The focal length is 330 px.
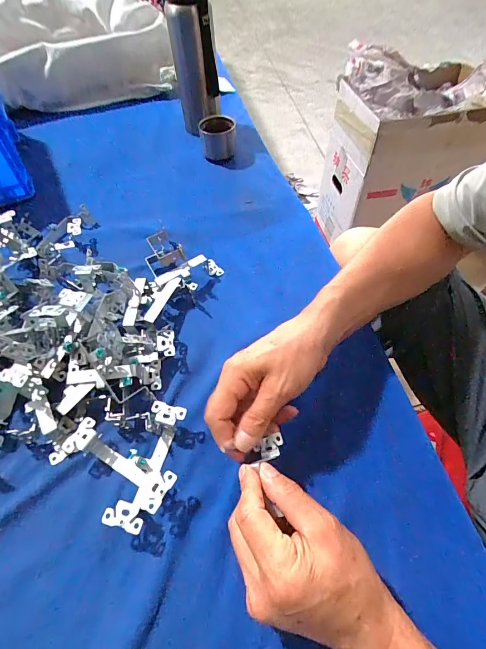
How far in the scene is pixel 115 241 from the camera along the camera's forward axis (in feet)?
1.600

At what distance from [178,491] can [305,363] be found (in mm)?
165

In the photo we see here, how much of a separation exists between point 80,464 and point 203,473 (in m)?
0.117

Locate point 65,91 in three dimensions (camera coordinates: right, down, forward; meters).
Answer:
(-0.357, -0.469, 0.673)

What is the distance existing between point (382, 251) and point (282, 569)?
298mm

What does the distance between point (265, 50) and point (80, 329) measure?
8.131ft

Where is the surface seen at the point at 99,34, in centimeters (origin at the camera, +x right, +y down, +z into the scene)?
(-26.9, -54.2, 62.4)

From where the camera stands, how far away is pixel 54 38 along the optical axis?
590 mm

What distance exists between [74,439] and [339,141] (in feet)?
3.520

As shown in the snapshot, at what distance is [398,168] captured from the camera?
0.894 metres

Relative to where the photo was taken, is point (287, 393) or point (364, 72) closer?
point (287, 393)

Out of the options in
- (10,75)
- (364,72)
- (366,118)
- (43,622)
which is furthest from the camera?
(364,72)

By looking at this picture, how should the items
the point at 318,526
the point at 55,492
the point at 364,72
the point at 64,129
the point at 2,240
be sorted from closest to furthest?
the point at 318,526 < the point at 55,492 < the point at 2,240 < the point at 64,129 < the point at 364,72

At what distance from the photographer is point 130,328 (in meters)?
0.373

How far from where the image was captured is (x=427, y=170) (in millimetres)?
917

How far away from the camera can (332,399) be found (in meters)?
0.466

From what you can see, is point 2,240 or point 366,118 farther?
point 366,118

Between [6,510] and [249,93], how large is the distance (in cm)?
258.9

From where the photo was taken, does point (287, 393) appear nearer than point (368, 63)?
Yes

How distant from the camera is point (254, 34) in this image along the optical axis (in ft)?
6.699

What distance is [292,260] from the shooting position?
46.9 cm

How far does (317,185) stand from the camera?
161.8 centimetres

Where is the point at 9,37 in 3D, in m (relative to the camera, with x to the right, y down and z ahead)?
(-0.408, -0.502, 0.584)
